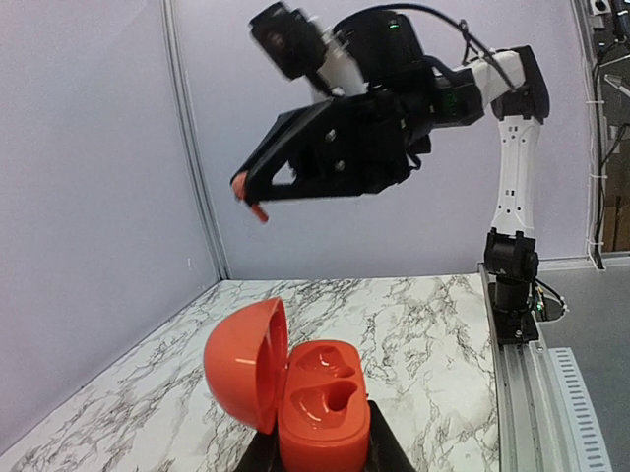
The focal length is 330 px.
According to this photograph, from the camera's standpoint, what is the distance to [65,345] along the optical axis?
0.511 metres

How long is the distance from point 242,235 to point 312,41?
0.793 meters

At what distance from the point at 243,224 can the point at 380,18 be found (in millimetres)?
759

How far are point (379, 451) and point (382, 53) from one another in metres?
0.276

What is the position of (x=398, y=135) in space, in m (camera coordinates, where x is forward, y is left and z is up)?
(0.206, -0.050, 0.070)

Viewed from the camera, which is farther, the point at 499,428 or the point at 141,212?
the point at 141,212

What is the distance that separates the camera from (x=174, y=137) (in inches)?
33.17

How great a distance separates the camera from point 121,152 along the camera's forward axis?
2.219ft

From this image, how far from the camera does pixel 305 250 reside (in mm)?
882

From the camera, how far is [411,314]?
23.16 inches

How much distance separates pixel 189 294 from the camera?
867mm

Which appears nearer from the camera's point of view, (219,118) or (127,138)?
(127,138)

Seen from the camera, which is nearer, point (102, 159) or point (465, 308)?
point (465, 308)

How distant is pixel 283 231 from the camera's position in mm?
888

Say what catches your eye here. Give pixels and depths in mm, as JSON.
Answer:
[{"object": "charging case", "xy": [320, 418], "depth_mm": 69}]

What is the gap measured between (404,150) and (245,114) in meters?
0.705

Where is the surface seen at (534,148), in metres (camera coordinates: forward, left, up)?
(0.423, -0.325, 0.143)

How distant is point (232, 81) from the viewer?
0.788 metres
